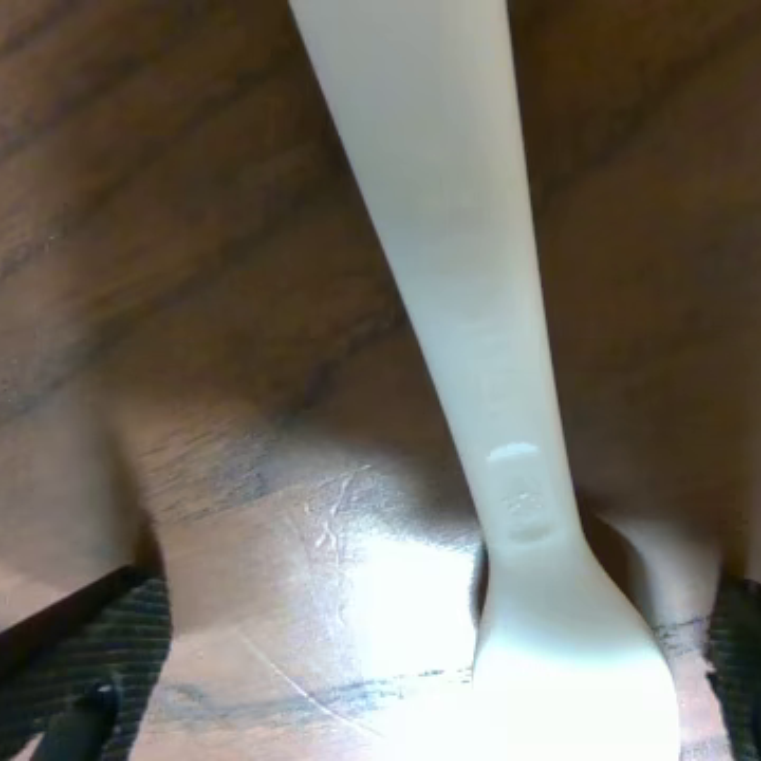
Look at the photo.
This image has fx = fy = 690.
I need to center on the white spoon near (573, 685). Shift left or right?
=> Right
